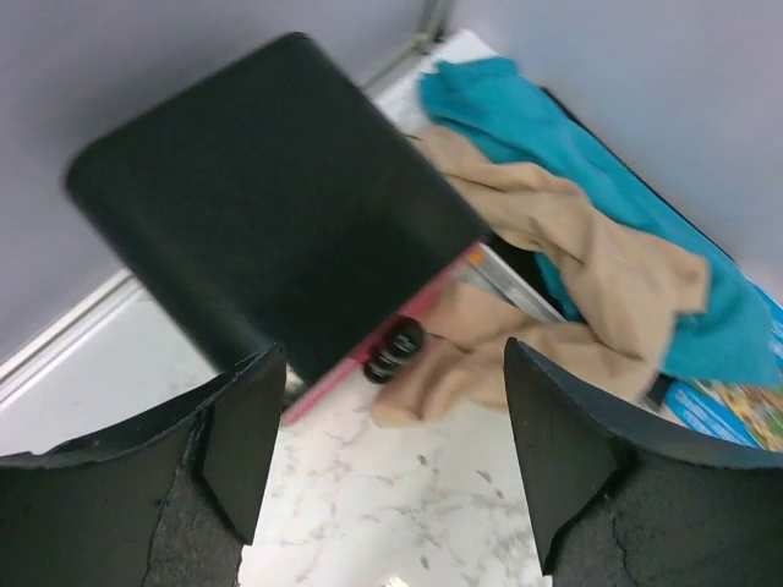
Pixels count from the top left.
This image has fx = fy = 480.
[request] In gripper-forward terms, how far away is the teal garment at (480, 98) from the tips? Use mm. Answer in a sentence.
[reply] Projected onto the approach axis, the distance from the fingertips to the teal garment at (480, 98) comes to 380 mm.
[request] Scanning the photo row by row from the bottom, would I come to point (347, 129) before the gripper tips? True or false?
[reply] False.
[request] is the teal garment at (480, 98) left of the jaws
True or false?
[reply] False
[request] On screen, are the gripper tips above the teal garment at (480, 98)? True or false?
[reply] False.
